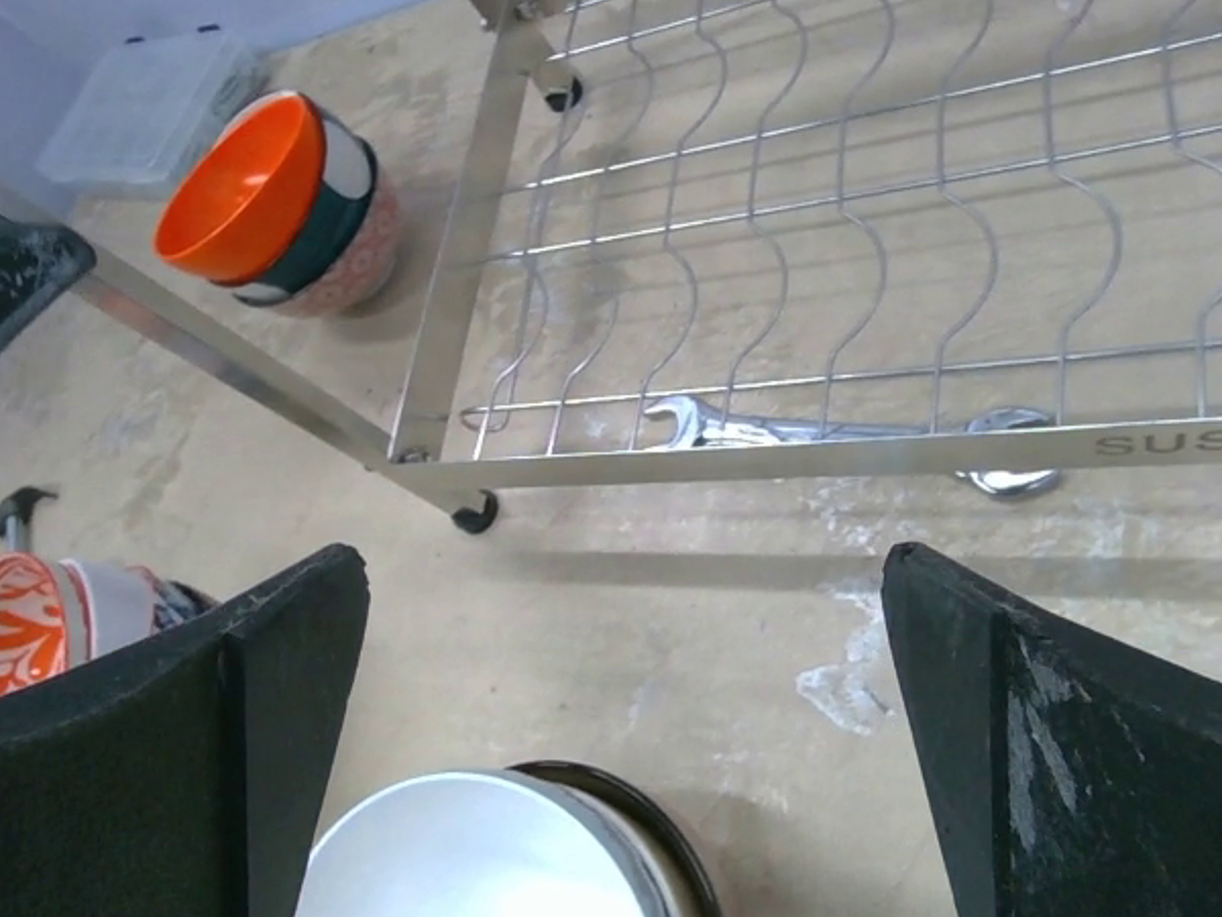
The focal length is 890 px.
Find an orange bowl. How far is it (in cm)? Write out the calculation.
Location: (237, 219)
Opposite edges: (189, 272), (314, 111)
Size in the image = √((314 - 189)² + (272 - 111)²) = 204 px
Physical size ≈ 10.3 cm
Depth = focal length · physical size / size in the image = 890 · 10.3 / 204 = 44.9 cm
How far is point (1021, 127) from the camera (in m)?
0.375
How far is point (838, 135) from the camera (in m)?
0.419
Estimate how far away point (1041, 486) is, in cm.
31.6
